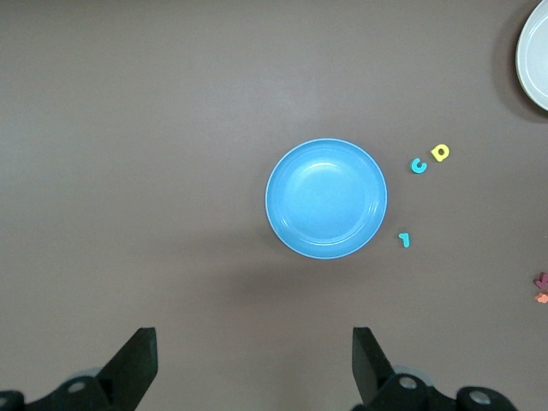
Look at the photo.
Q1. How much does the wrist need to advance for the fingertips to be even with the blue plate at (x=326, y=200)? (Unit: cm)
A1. That'd be 40.0 cm.

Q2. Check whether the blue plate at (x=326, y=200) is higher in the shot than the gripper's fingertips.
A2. Yes.

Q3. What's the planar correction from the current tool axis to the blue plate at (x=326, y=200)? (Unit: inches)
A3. It's 3.7 in to the right and 1.6 in up in the gripper's frame.

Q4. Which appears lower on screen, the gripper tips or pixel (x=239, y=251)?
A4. The gripper tips are lower in the picture.

